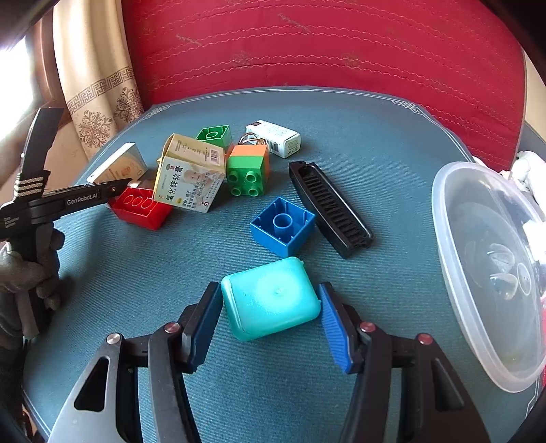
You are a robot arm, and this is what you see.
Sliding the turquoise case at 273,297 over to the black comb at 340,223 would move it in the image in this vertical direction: up.
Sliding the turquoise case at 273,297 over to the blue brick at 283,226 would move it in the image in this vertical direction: up.
